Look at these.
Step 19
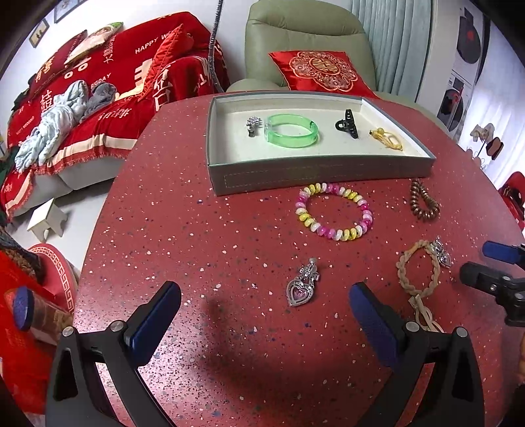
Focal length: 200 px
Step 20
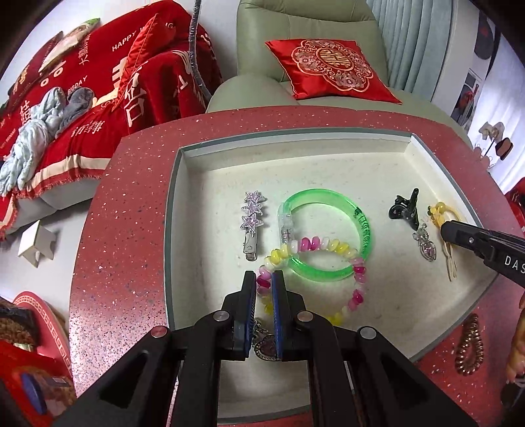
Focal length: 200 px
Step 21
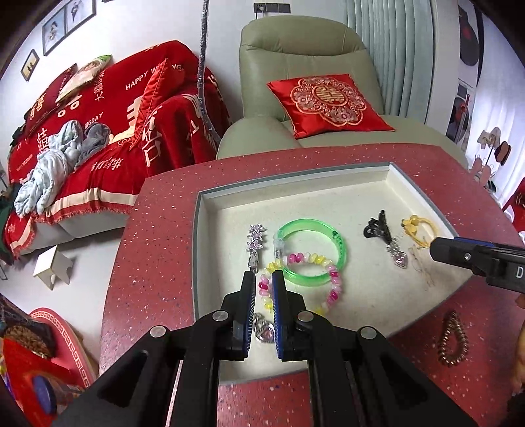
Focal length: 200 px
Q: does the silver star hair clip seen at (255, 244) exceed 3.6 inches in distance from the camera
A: Yes.
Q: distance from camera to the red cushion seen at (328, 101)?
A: The camera is 24.8 inches from the red cushion seen at (328, 101).
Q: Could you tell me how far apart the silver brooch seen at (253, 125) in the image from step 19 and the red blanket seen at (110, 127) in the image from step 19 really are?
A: The distance is about 31.8 inches.
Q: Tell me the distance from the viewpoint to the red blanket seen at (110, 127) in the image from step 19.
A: Roughly 24.3 inches.
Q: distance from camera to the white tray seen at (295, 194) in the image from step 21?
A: About 10.6 inches from the camera.
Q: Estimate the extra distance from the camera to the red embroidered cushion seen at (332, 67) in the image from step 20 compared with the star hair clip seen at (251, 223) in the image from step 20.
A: Looks like 13.5 inches.
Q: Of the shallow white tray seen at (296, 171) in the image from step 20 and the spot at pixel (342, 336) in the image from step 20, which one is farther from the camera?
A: It would be the shallow white tray seen at (296, 171) in the image from step 20.
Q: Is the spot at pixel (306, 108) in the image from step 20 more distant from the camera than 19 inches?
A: No.
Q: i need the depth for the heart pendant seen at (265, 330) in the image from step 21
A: About 6.1 inches from the camera.
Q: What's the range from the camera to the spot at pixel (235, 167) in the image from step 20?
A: It's about 7.8 inches away.
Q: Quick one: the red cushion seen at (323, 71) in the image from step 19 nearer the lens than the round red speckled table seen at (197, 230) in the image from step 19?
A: No.
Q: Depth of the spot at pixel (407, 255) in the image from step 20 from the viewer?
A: Roughly 5.6 inches from the viewpoint.
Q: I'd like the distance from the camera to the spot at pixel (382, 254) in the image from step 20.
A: The depth is 5.7 inches.
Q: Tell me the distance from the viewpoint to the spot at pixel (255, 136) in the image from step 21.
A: It's roughly 22.0 inches from the lens.
